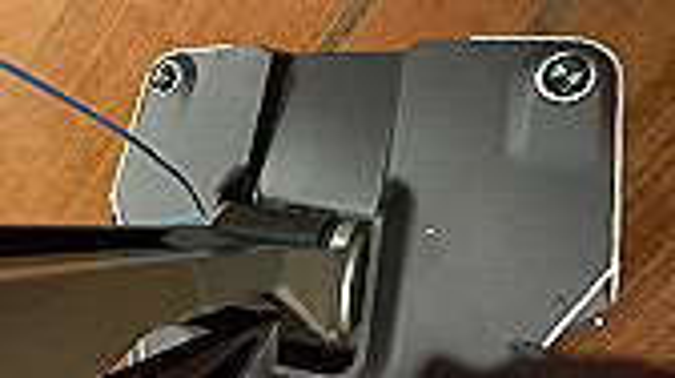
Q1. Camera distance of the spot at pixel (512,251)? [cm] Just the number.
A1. 37.6

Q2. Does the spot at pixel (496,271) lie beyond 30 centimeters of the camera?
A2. yep

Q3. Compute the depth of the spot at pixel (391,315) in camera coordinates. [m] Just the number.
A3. 0.385

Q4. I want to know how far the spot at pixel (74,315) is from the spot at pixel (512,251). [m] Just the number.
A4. 0.371

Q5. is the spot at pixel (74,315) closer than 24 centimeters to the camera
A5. yep

